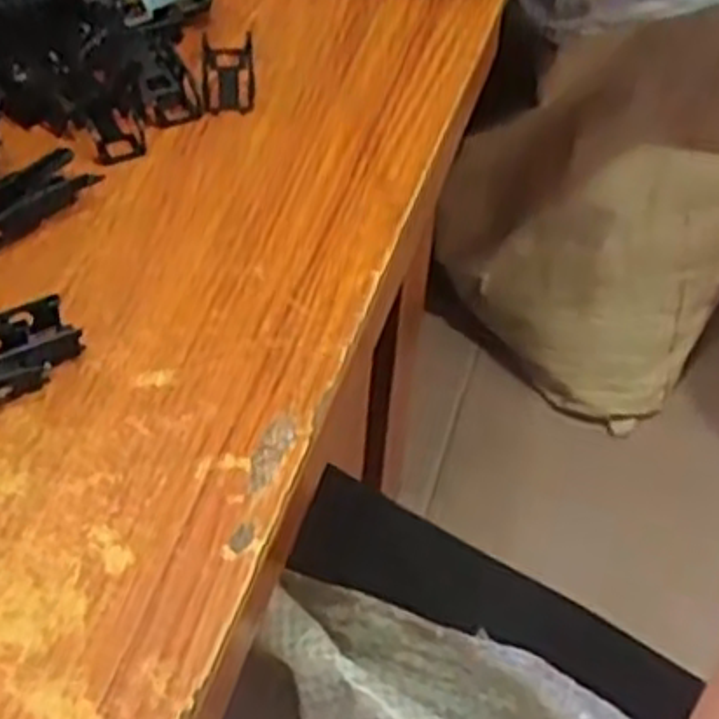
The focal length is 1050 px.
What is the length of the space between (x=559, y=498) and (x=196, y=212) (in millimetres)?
642

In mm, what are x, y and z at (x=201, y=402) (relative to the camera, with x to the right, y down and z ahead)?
(-44, 12, 296)

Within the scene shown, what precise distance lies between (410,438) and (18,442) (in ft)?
2.128

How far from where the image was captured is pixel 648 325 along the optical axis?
1.027 metres

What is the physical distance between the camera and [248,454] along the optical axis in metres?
0.287

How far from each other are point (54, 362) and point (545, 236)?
776mm

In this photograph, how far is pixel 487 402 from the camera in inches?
40.47

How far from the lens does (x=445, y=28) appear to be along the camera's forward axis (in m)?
0.423

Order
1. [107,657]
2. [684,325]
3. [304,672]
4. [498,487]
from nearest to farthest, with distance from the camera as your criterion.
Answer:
1. [107,657]
2. [304,672]
3. [498,487]
4. [684,325]

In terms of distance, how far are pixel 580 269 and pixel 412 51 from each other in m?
0.622

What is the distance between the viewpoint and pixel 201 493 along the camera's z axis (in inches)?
10.94

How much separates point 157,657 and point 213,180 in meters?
0.170

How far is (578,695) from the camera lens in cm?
35.0

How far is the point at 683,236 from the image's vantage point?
0.998m

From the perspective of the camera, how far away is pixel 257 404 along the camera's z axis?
0.976ft

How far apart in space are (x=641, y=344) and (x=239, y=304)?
0.776 meters

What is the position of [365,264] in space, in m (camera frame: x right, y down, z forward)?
(0.002, -0.030, 0.333)

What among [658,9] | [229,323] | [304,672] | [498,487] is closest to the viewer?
[229,323]

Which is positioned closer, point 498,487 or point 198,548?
point 198,548

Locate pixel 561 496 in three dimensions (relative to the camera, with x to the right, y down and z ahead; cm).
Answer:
(17.3, 11.7, 92.7)

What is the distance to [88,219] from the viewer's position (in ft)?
1.125

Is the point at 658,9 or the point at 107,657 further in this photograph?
the point at 658,9
